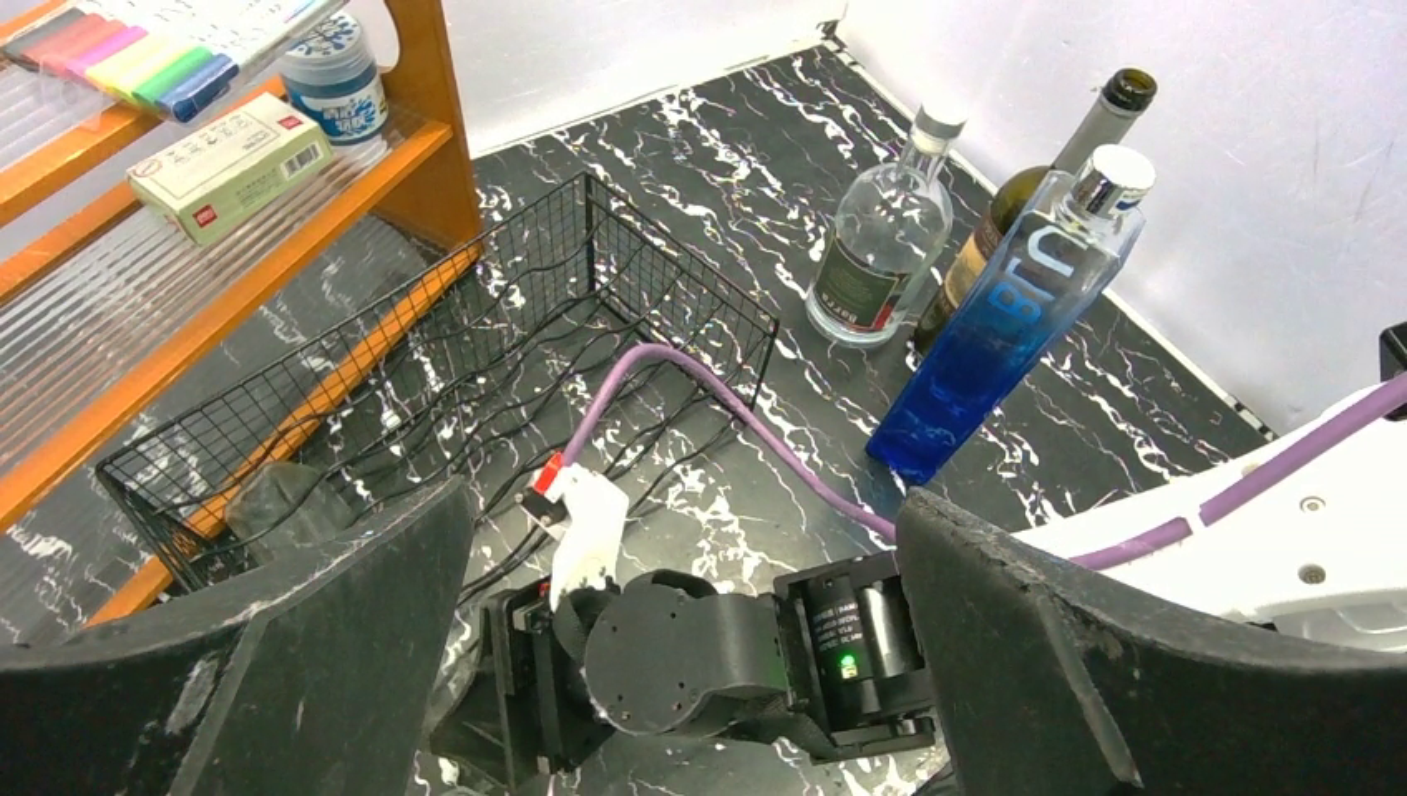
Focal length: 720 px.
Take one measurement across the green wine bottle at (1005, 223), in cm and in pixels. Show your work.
Real span ≈ 26.6 cm
Edges: (921, 315), (1144, 72)
Span in the image = √((1144 - 921)² + (315 - 72)²) = 330 px
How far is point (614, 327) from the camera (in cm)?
66.0
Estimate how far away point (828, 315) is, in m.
0.655
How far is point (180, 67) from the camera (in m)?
0.331
